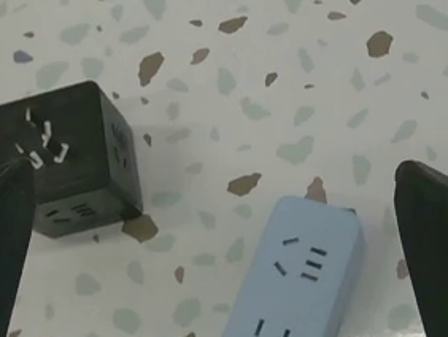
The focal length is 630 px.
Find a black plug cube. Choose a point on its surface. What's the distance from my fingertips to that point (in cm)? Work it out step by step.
Where the fingertips would meet: at (213, 177), depth ≈ 14.9 cm
Black plug cube: at (73, 139), depth ≈ 31.0 cm
Forward = object depth - fingertip depth = 31.0 - 14.9 = 16.1 cm
Right of the fingertips ≈ -7.0 cm
Down from the fingertips ≈ 0.1 cm
Distance = √(forward² + right² + down²) = √(16.1² + (-7.0)² + 0.1²) = 17.6 cm
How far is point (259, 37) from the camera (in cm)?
39.0
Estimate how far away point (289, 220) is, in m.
0.302
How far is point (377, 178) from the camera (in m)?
0.333
